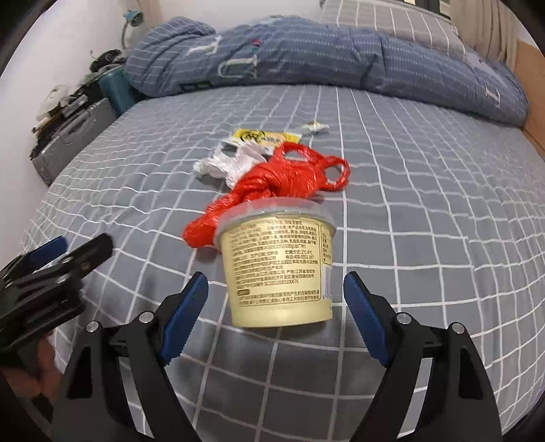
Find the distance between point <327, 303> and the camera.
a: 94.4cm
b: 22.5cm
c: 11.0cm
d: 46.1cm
c
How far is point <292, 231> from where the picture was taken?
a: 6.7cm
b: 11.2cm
b
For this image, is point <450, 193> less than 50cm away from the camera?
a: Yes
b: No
a
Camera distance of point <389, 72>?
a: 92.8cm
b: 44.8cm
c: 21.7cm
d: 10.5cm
b
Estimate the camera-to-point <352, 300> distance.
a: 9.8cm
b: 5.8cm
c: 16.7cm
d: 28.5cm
a
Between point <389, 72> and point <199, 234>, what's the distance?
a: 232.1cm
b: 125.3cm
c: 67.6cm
c
